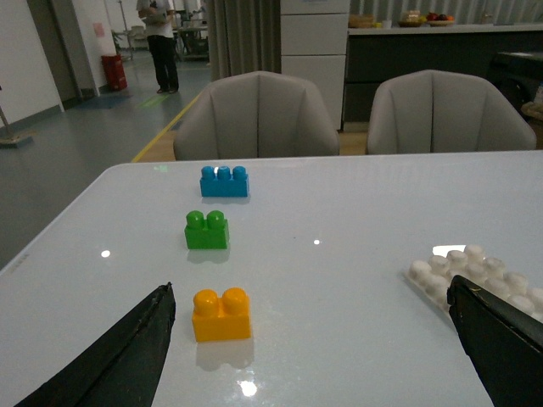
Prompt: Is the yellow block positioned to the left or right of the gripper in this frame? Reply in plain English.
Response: That's left.

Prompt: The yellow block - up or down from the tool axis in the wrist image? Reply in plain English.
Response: Move the hand down.

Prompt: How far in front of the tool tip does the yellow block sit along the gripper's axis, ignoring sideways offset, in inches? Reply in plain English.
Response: 7.3 inches in the pointing direction.

